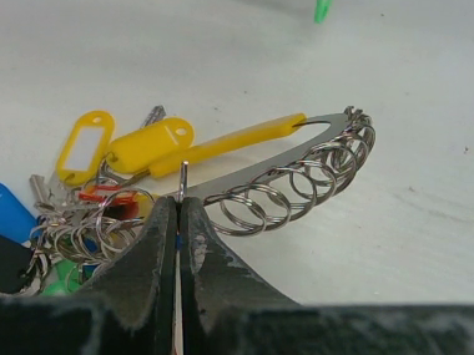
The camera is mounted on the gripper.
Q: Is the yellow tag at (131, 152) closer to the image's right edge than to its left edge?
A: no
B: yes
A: A
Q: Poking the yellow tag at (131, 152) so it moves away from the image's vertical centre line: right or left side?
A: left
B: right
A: B
